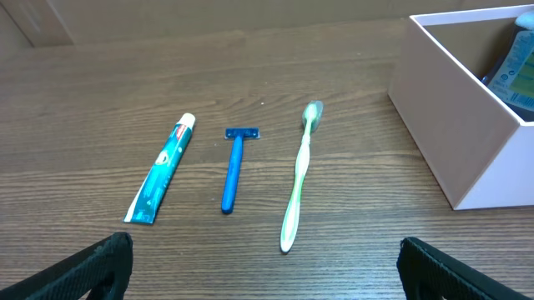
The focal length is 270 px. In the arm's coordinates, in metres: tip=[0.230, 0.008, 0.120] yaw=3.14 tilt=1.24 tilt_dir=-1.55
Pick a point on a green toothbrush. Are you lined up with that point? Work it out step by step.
Green toothbrush: pixel (312, 113)
Going straight down, the gripper lands: below the image
Offset right in the image ≈ 0.046 m
Offset up in the image ≈ 0.217 m
Image right, in the arm's axes = (cos(yaw), sin(yaw)) = (cos(3.14), sin(3.14)) = (-1.000, 0.002)
Image up, in the arm's axes = (-sin(yaw), cos(yaw)) = (-0.002, -1.000)
Move = offset right · image right + offset up · image up = 0.046 · (-1.000, 0.002) + 0.217 · (-0.002, -1.000) = (-0.046, -0.217) m
New position = tip + move = (0.230, 0.008) + (-0.046, -0.217) = (0.184, -0.209) m
Distance to move = √((-0.046)² + (-0.217)²) = 0.222 m
Lined up (within 0.02 m)? 0.222 ≥ 0.02, so no
